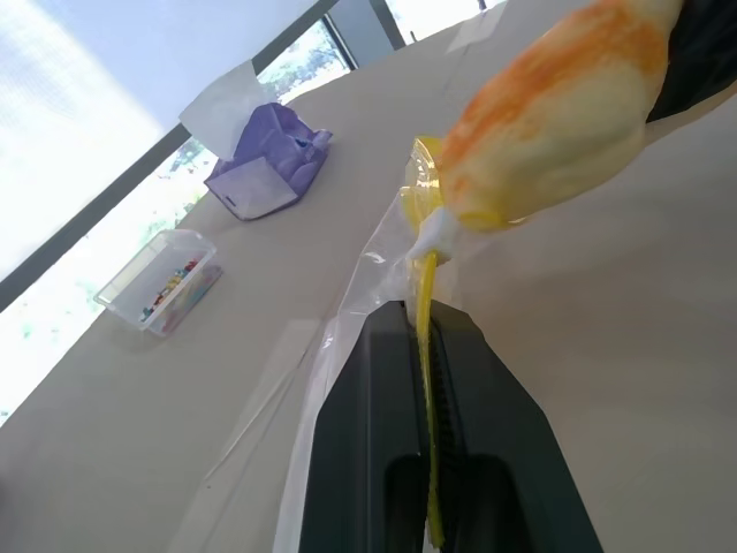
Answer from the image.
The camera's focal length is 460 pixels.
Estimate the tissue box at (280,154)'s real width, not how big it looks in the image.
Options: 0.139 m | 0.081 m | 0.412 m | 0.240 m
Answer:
0.081 m
